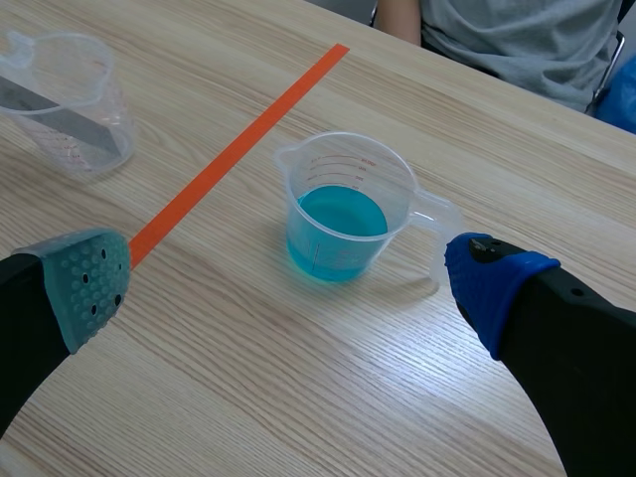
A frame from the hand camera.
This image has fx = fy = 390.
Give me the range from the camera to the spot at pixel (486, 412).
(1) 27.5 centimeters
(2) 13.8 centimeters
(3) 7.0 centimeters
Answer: 1
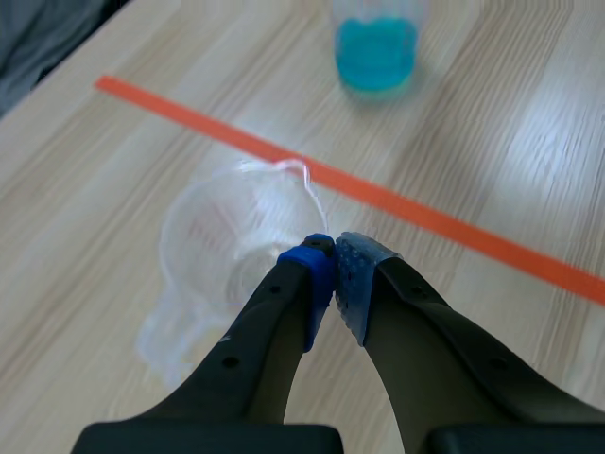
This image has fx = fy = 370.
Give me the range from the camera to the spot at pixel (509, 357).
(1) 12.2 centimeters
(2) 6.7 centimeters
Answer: 2
